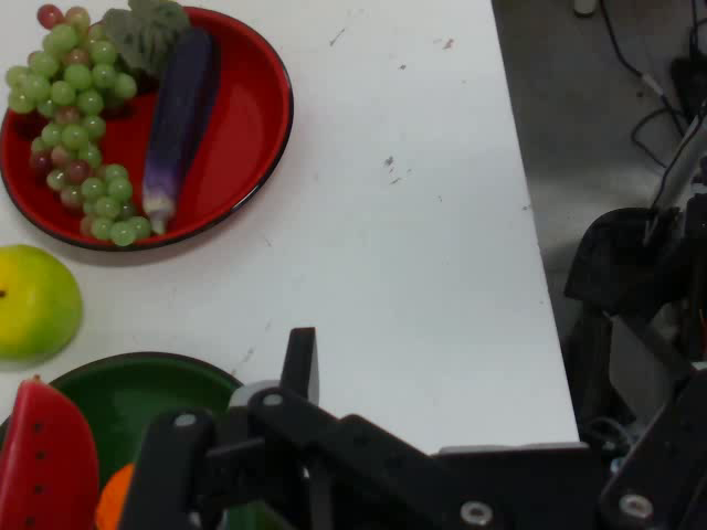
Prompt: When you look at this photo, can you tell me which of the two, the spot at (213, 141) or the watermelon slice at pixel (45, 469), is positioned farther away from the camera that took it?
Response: spot at (213, 141)

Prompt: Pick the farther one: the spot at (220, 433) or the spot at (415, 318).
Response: spot at (415, 318)

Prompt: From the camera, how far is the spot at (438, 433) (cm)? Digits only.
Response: 45.1

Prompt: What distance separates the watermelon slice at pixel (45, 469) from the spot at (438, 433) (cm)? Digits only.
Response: 24.4

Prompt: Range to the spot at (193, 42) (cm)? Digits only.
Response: 56.7

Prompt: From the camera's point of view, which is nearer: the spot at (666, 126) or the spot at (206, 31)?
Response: spot at (206, 31)

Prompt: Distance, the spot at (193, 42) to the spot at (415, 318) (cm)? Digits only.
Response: 30.0

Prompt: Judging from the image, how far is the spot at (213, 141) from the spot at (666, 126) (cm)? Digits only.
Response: 94.8

